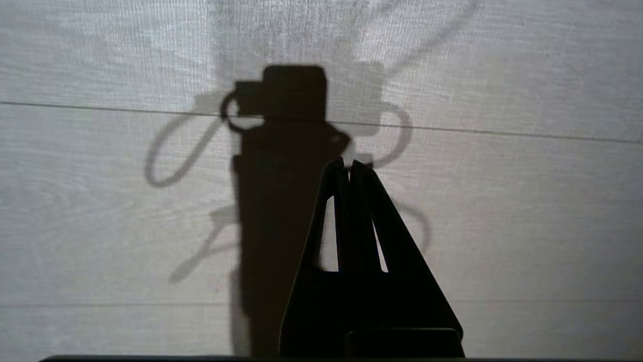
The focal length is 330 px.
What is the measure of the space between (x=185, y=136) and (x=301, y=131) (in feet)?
0.287

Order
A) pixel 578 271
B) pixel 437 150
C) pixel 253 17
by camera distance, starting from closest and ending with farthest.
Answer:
1. pixel 253 17
2. pixel 437 150
3. pixel 578 271

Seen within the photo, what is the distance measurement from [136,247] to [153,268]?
26 millimetres

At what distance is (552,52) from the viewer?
253 mm

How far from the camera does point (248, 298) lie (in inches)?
13.04

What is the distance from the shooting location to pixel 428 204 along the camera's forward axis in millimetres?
303

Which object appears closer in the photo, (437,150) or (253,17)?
(253,17)

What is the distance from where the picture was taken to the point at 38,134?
236 millimetres

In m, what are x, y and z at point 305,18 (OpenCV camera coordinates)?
(-0.011, -0.110, 0.222)

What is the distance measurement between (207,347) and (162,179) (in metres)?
0.205

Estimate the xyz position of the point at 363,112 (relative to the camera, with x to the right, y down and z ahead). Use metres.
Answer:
(0.032, -0.053, 0.257)

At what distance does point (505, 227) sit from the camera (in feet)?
1.073

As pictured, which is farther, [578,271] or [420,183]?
[578,271]

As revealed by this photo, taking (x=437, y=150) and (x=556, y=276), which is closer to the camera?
(x=437, y=150)

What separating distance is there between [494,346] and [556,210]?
203 mm

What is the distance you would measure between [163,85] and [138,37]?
0.106ft

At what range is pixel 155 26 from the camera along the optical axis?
21.4 centimetres

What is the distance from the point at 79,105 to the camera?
0.230 metres

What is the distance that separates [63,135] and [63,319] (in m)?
0.194

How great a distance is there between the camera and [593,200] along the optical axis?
1.067 ft

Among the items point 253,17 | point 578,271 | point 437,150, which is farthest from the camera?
point 578,271

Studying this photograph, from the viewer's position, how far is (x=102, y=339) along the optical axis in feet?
1.093

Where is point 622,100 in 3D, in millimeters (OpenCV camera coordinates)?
(258, -69, 279)
